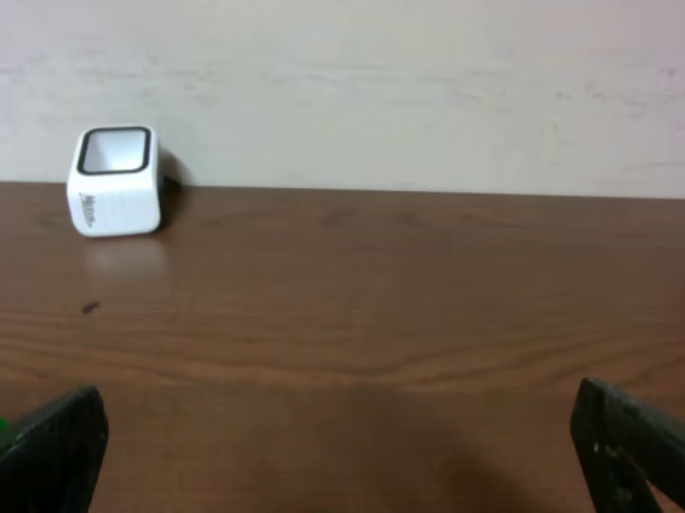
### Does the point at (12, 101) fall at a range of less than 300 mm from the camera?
no

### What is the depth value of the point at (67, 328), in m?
It's about 0.360 m away.

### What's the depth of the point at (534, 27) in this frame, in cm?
51.9 cm, roughly.

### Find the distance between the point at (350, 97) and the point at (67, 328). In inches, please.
The distance is about 15.4 in.

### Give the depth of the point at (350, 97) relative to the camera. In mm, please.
Estimated at 558 mm.

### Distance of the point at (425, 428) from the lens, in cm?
Approximately 29.3 cm.

